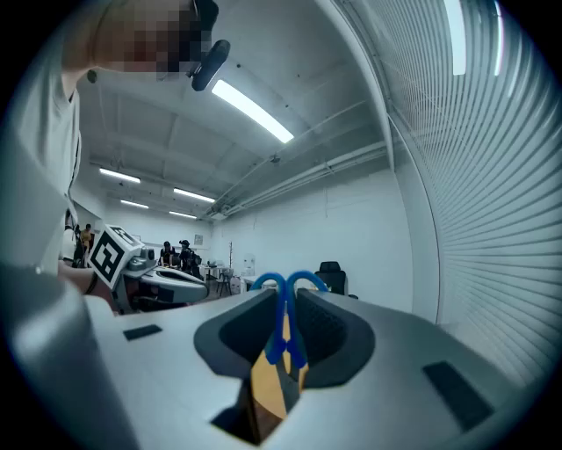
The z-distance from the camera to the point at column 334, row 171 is 222.0 centimeters.
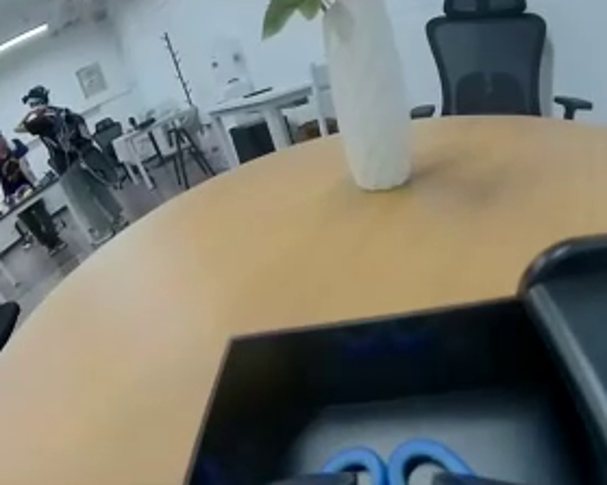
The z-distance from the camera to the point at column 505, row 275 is 18.7 centimeters.
